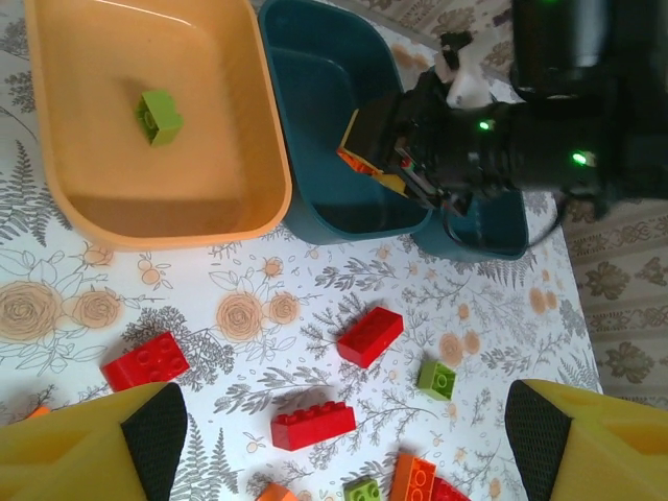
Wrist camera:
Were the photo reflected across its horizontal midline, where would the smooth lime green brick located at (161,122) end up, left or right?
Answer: left
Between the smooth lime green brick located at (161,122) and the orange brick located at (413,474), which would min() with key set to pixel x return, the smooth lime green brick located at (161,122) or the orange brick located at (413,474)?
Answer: the smooth lime green brick
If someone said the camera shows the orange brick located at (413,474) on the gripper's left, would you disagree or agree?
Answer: disagree
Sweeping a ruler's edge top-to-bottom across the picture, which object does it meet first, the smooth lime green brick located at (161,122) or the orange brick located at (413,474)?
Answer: the smooth lime green brick
